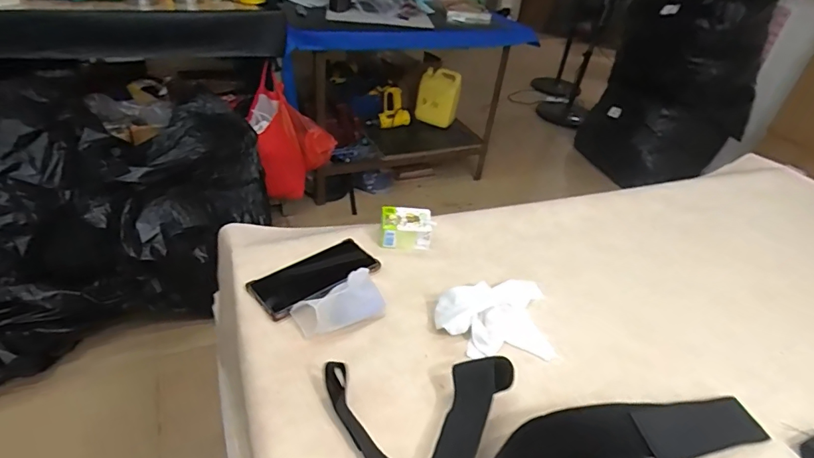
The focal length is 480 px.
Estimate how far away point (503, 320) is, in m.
0.567
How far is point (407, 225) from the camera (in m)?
0.691
